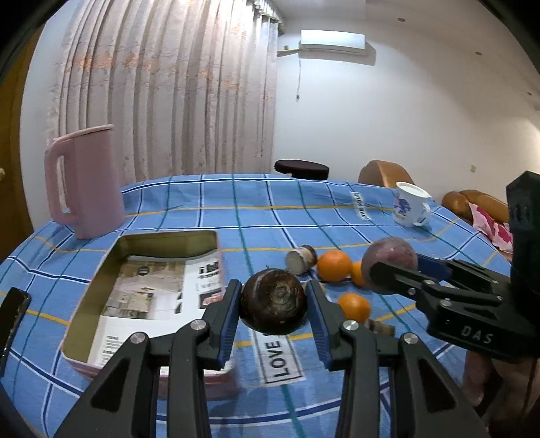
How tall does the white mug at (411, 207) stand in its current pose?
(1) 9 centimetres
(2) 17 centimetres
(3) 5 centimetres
1
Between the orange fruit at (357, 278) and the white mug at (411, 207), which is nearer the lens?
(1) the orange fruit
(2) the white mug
1
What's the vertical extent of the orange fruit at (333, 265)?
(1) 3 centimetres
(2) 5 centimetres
1
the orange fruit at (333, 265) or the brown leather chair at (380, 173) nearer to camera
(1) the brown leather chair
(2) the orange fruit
2
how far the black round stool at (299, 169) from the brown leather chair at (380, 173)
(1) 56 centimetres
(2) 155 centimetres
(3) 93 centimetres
3
